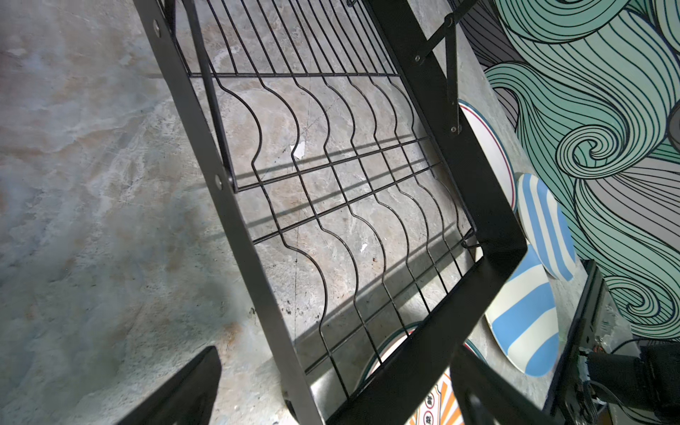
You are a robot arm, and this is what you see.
For this image, is the camera closer to the surface at (590, 352) or not, when compared with the surface at (408, 72)? Answer yes or no. -> no
For this image, is the camera closer to the surface at (497, 115) or not, when compared with the surface at (62, 102)? Answer yes or no. -> no
For this image, is the camera closer to the surface at (527, 151) or not, when compared with the surface at (86, 130)? Answer yes or no. -> no
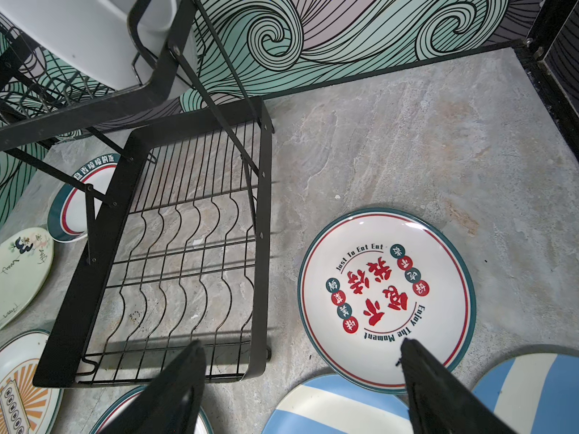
For this image, is the camera closer to the surface at (517, 182) or not, when compared with the surface at (539, 356)? Answer yes or no. -> no
For this image, is the camera closer to the surface at (25, 346) or not, when compared with the surface at (252, 88)? Answer yes or no. -> yes
For this image, is the camera closer to the surface at (490, 366) or not, when compared with the surface at (165, 214)? Answer yes or no. -> yes
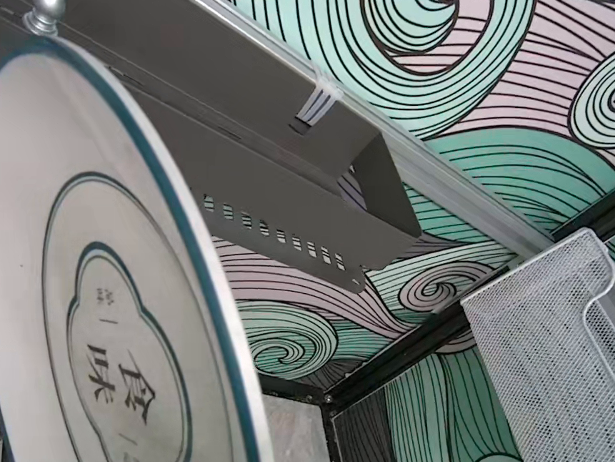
For this image, is the camera closer to the surface at (597, 430) or not, when compared with the surface at (235, 178)? Answer yes or no. -> no
For this image, is the camera closer to the surface at (453, 113) or not, when compared with the surface at (434, 353)? Answer yes or no. -> yes
For this image, is the camera closer to the surface at (119, 260) or not, when compared with the surface at (35, 263)? Answer yes or no. -> yes
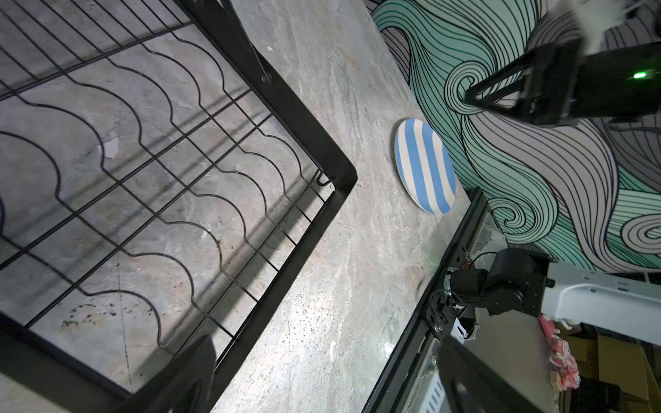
For this image, is the camera closer to the surface at (151, 182) or not, when compared with the surface at (440, 191)? Answer yes or no. -> yes
For this image, is the camera closer to the surface at (548, 20) or not, when compared with the surface at (243, 400)? Answer yes or no. -> no
